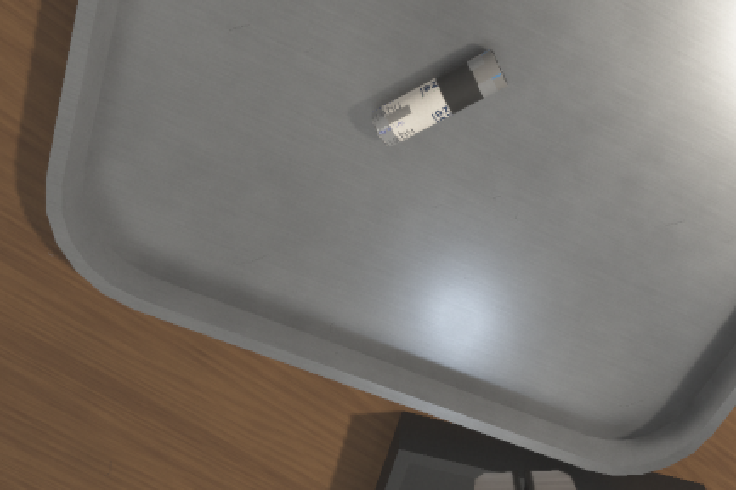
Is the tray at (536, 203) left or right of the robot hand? right
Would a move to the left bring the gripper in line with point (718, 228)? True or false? False.
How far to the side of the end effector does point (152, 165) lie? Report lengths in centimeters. left: 12.3
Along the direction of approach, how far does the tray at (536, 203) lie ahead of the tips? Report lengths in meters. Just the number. 0.203
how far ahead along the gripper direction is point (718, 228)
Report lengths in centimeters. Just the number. 20.2
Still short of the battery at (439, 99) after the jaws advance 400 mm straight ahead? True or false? False.
